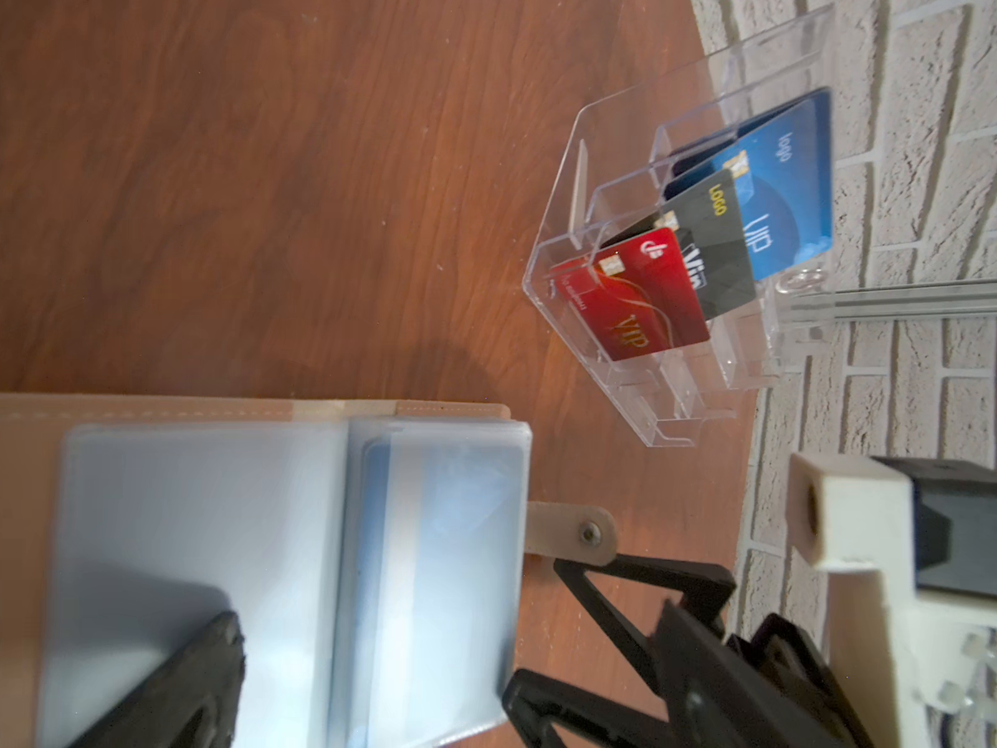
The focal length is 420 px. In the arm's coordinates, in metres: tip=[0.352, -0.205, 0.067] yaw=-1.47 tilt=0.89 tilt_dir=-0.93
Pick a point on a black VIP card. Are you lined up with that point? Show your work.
Black VIP card: pixel (700, 214)
Going straight down, the gripper lands at: (376, 579)
Offset right in the image ≈ 0.141 m
Offset up in the image ≈ 0.114 m
Image right, in the arm's axes = (cos(yaw), sin(yaw)) = (cos(-1.47), sin(-1.47)) = (0.101, -0.995)
Image up, in the arm's axes = (-sin(yaw), cos(yaw)) = (0.995, 0.101)
Move = offset right × image right + offset up × image up = 0.141 × (0.101, -0.995) + 0.114 × (0.995, 0.101) = (0.128, -0.129) m
New position = tip + move = (0.352, -0.205) + (0.128, -0.129) = (0.480, -0.334) m
Distance to move = √(0.128² + (-0.129)²) = 0.182 m
Lined up (within 0.02 m)? 0.182 ≥ 0.02, so no
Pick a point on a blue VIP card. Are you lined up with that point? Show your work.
Blue VIP card: pixel (779, 159)
Going straight down, the gripper lands at: (376, 579)
Offset right in the image ≈ 0.152 m
Offset up in the image ≈ 0.131 m
Image right, in the arm's axes = (cos(yaw), sin(yaw)) = (cos(-1.47), sin(-1.47)) = (0.101, -0.995)
Image up, in the arm's axes = (-sin(yaw), cos(yaw)) = (0.995, 0.101)
Move = offset right × image right + offset up × image up = 0.152 × (0.101, -0.995) + 0.131 × (0.995, 0.101) = (0.146, -0.138) m
New position = tip + move = (0.352, -0.205) + (0.146, -0.138) = (0.498, -0.343) m
Distance to move = √(0.146² + (-0.138)²) = 0.201 m
Lined up (within 0.02 m)? 0.201 ≥ 0.02, so no
